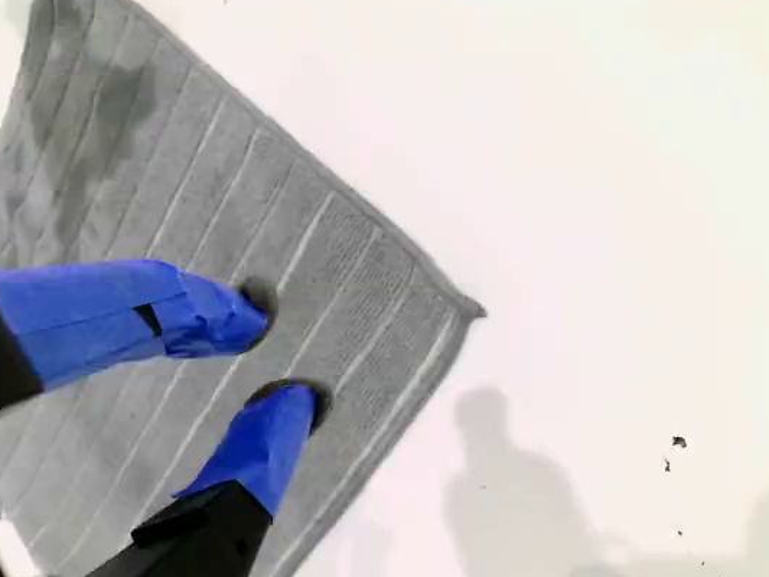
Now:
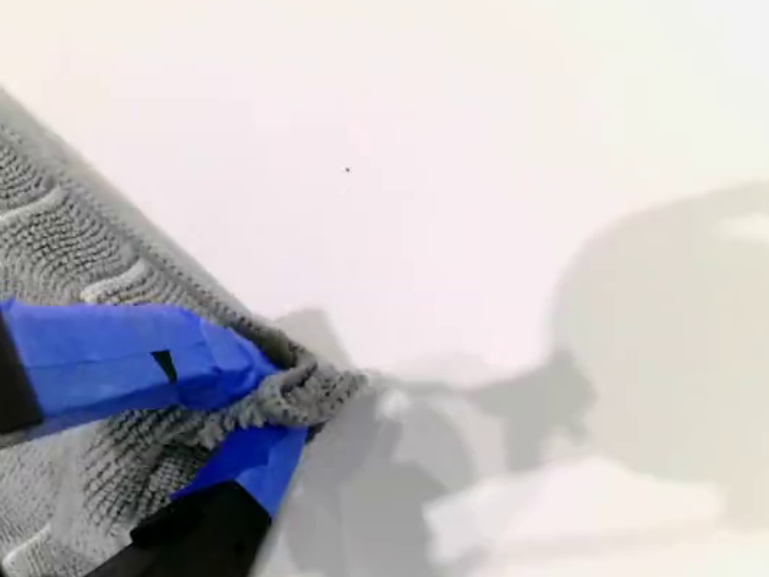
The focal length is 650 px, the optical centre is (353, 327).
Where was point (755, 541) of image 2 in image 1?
[741, 440]
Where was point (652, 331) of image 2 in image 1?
[666, 302]
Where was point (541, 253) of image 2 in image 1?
[602, 260]
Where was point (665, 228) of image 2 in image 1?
[670, 243]
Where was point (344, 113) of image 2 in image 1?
[495, 190]
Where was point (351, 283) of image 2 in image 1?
[490, 283]
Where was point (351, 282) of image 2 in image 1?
[491, 283]
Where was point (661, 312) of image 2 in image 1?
[671, 290]
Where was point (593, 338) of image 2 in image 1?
[633, 308]
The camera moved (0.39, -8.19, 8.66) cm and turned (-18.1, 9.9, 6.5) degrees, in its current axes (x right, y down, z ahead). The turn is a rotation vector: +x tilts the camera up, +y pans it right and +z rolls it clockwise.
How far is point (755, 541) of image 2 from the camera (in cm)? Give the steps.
In image 1: (741, 440)
Lens distortion: small
With the camera's turn undone = (741, 440) rotated by (18.1, -9.9, -6.5) degrees = (601, 197)
Parallax in y = 197 - 541 = -344 px
Pixels from centre = 197 - 327 = -130 px
Depth = (focal length · move down - pixels from centre · move ahead) / parallax = (650 · (-8.19) - (-130) · 8.66) / (-344) = (-5323.5 - (-1125.8)) / (-344) = -4197.7 / (-344) = 12.2 cm
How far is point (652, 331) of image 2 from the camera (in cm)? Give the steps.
In image 1: (666, 302)
Lens distortion: small
With the camera's turn undone = (666, 302) rotated by (18.1, -9.9, -6.5) degrees = (537, 65)
Parallax in y = 65 - 331 = -266 px
Pixels from centre = 65 - 327 = -262 px
Depth = (focal length · move down - pixels from centre · move ahead) / parallax = (650 · (-8.19) - (-262) · 8.66) / (-266) = (-5323.5 - (-2268.92)) / (-266) = -3054.58 / (-266) = 11.5 cm
